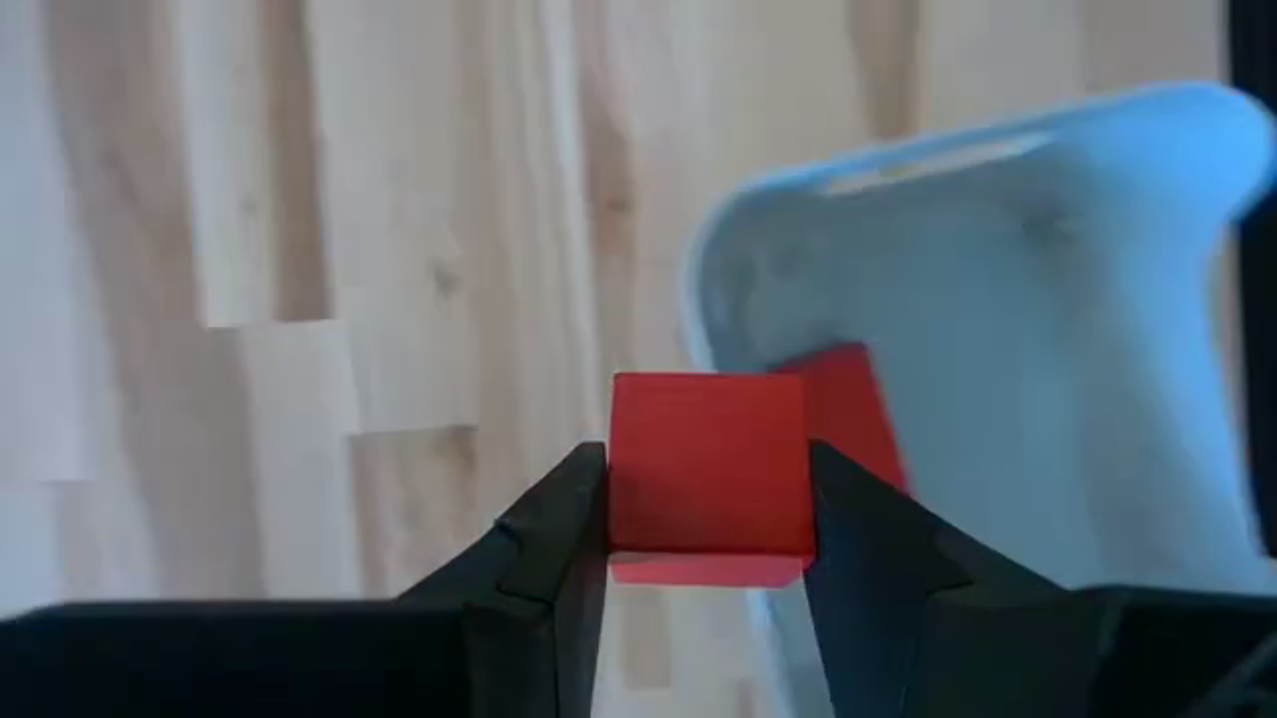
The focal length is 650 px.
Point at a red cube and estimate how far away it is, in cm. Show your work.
Location: (709, 479)
Edges: (710, 373), (710, 585)
Span in pixels = 585 - 373 = 212 px
Actual span ≈ 3.4 cm
Depth = focal length · actual span / span in pixels = 650 · 3.4 / 212 = 10.4 cm
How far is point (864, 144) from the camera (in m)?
0.226
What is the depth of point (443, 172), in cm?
22.1
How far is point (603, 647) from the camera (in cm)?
23.1
